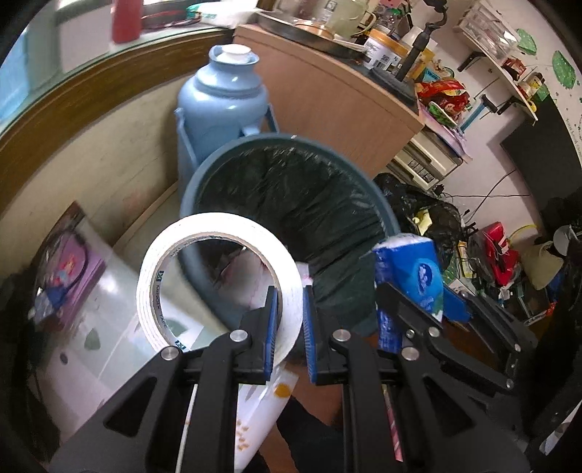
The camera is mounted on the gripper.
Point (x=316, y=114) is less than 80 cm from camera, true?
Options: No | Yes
Yes
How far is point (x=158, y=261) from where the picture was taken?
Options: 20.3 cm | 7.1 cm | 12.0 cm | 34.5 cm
12.0 cm
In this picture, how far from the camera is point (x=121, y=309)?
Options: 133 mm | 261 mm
261 mm
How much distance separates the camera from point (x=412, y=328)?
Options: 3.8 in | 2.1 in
3.8 in
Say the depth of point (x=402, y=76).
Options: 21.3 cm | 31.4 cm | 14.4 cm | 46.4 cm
31.4 cm
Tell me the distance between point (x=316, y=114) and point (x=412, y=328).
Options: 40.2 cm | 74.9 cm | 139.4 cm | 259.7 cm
40.2 cm
